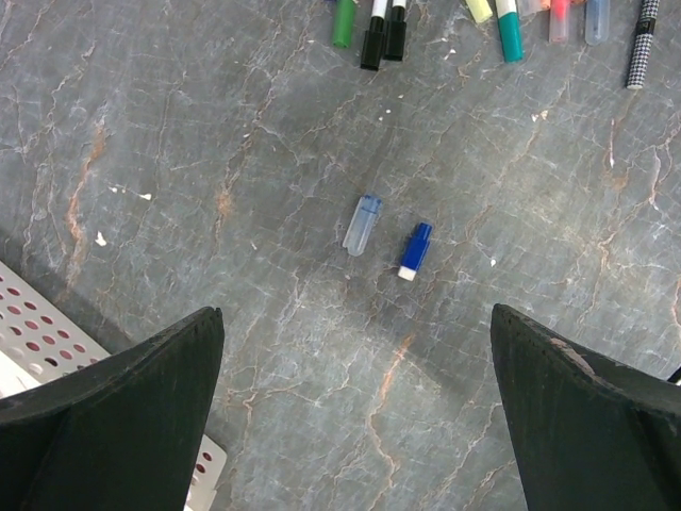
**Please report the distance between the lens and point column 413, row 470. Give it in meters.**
I'd estimate 0.352 m.

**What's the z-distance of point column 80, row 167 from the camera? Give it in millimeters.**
Roughly 340 mm from the viewpoint.

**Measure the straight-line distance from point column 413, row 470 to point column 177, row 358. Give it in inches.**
Looks like 11.6 in.

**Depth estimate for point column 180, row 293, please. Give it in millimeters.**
It's about 346 mm away.

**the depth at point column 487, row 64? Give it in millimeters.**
That's 317 mm.

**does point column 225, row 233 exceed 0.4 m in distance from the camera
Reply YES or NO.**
NO

